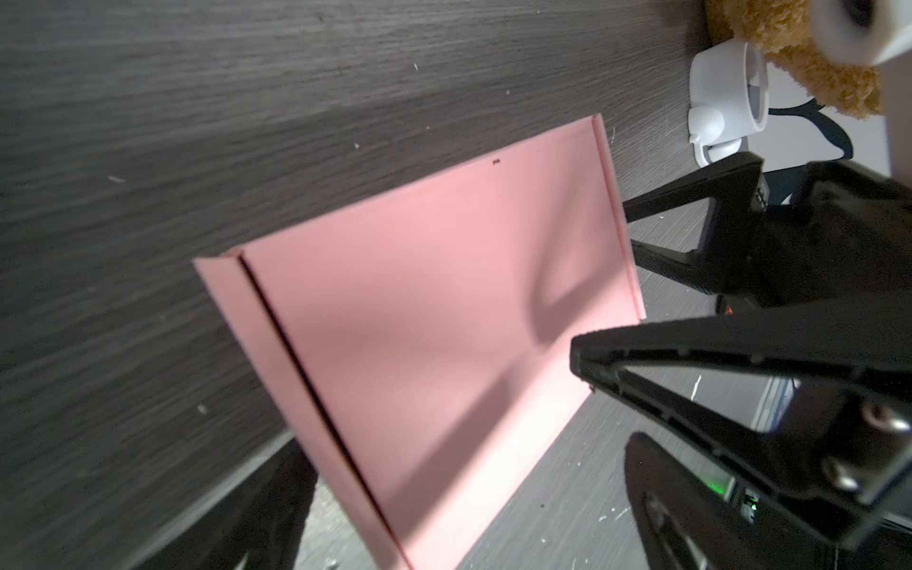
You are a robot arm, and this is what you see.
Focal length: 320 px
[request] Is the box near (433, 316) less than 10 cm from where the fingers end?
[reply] yep
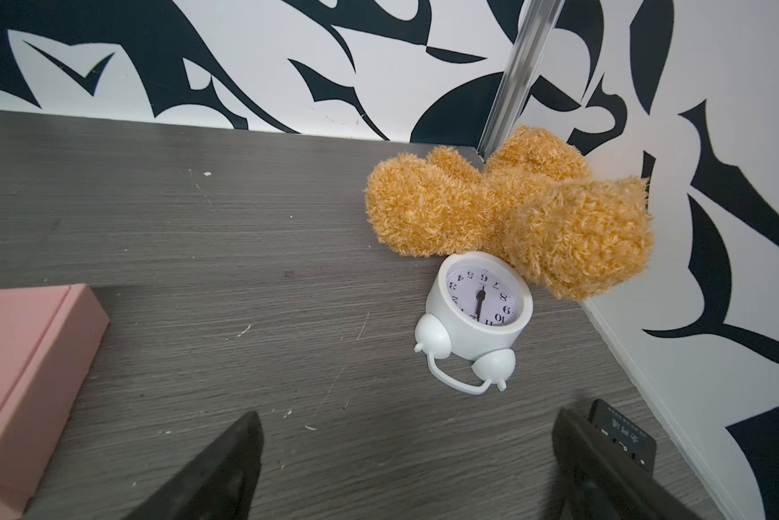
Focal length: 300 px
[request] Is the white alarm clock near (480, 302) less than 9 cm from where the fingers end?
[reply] nope
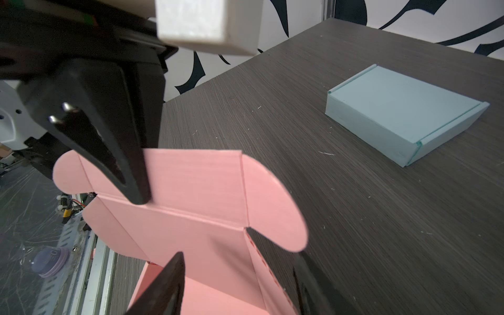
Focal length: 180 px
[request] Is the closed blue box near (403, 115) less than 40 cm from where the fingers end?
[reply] yep
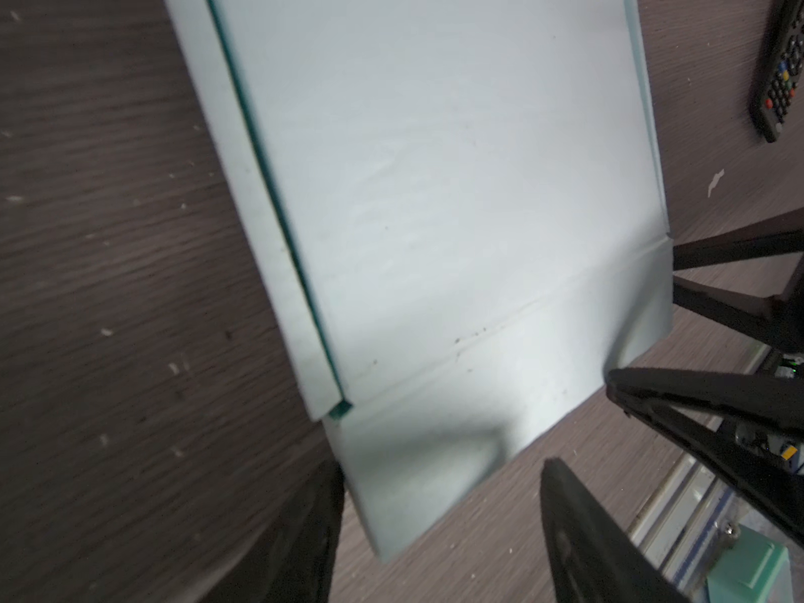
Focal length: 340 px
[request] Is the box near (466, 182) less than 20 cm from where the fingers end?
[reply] yep
